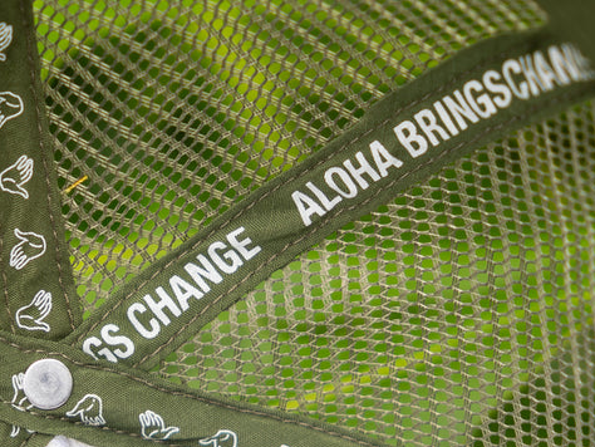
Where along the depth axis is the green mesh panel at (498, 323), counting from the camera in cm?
28.1 cm
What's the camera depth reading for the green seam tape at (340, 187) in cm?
28.6 cm
